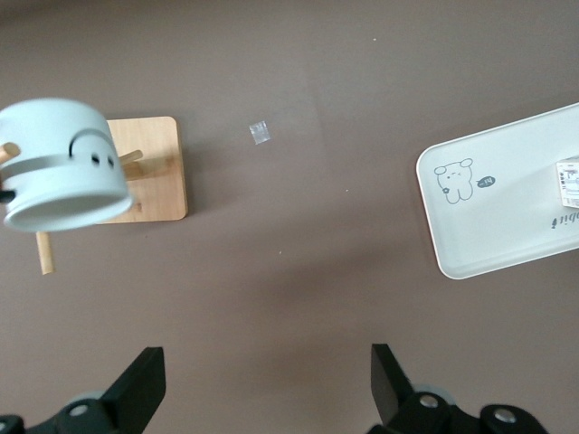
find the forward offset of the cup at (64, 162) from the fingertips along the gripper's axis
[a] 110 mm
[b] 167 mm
a
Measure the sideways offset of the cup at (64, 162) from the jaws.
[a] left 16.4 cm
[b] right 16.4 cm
a
